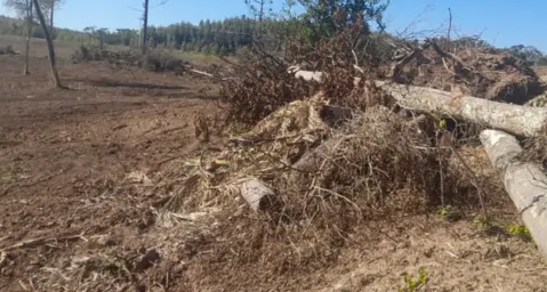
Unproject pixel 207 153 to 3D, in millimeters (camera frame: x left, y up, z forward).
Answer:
(671, -74, 5484)

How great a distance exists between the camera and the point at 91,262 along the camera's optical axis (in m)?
3.62

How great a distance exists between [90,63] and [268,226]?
1901 cm

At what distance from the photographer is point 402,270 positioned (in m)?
3.07

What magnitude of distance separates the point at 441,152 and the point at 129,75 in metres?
15.3

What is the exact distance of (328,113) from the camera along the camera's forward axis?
524cm

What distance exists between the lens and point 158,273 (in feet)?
11.3

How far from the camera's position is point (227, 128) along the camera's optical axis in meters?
6.65

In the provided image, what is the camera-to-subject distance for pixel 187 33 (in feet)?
76.4

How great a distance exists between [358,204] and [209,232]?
1100mm

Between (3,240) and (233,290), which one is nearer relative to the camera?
(233,290)

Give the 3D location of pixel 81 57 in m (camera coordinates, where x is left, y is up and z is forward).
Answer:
(7.61, 3.53, 21.57)

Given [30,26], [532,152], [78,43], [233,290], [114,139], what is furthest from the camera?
[78,43]

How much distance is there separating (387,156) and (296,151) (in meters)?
0.94

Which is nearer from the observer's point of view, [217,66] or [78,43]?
[217,66]

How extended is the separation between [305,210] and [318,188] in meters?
0.19

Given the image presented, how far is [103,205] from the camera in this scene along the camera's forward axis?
182 inches

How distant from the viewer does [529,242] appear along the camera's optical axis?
339 centimetres

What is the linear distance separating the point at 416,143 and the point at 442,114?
1536mm

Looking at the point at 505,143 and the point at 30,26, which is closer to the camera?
the point at 505,143

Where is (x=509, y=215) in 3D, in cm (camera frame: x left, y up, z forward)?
(-178, -52, 393)

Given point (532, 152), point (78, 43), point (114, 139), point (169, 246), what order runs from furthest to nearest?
point (78, 43) → point (114, 139) → point (532, 152) → point (169, 246)

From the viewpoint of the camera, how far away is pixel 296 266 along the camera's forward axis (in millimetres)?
3318
